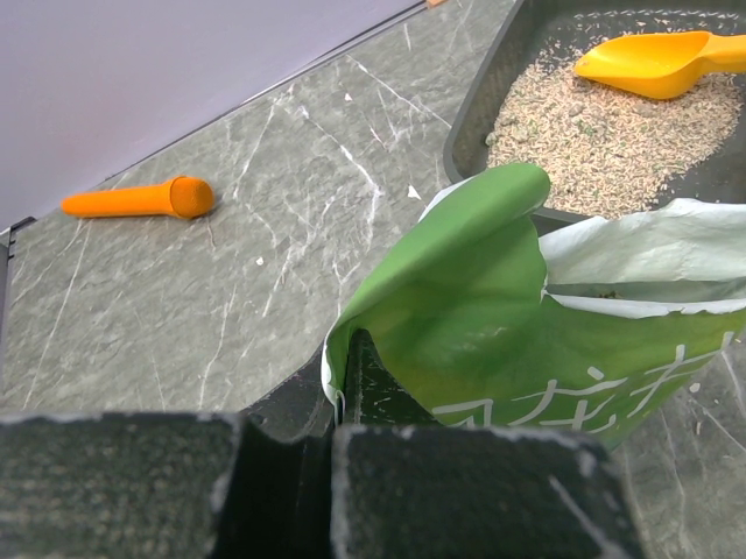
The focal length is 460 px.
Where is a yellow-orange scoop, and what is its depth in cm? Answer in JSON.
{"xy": [654, 64], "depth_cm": 41.8}
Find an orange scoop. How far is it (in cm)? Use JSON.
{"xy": [182, 197], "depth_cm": 52.0}
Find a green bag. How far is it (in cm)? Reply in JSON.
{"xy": [571, 328], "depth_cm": 15.5}
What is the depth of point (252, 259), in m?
0.495
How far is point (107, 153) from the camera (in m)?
0.651
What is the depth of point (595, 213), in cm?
40.3
